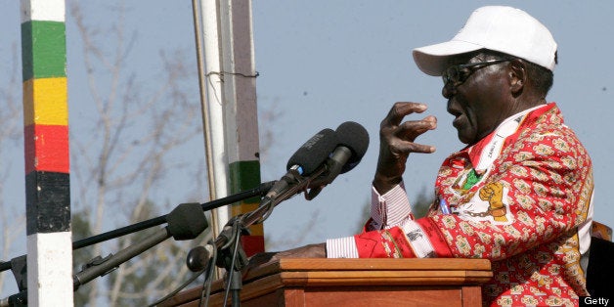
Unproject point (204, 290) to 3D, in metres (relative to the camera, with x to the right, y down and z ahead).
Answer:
(-0.25, 0.33, 6.14)

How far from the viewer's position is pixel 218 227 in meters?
9.80

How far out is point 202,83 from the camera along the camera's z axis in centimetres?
1006

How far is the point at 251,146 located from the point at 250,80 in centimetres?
28

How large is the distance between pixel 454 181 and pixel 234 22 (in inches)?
77.2

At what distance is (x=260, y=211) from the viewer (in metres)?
6.23

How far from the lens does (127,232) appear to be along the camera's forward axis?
6672mm

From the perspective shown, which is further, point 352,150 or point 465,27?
point 465,27

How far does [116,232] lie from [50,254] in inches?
26.4

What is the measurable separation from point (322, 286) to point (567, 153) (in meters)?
1.38

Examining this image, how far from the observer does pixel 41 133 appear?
6031 millimetres

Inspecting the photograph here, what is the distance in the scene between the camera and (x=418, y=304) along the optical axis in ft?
21.3

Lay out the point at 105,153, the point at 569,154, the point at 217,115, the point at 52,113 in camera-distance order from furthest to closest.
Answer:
the point at 105,153
the point at 217,115
the point at 569,154
the point at 52,113

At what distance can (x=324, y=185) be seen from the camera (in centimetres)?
677

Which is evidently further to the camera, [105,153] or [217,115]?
[105,153]

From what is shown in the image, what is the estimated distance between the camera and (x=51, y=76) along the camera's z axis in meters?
6.11

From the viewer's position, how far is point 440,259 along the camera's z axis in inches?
258

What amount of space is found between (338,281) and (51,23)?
0.95 m

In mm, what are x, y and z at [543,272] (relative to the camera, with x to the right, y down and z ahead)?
(689, 347, 7457)

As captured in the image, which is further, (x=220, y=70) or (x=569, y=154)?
(x=220, y=70)

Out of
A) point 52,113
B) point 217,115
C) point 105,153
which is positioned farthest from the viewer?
point 105,153

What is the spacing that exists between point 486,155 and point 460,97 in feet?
1.47

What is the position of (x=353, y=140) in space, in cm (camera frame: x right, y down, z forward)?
(12, -4, 683)
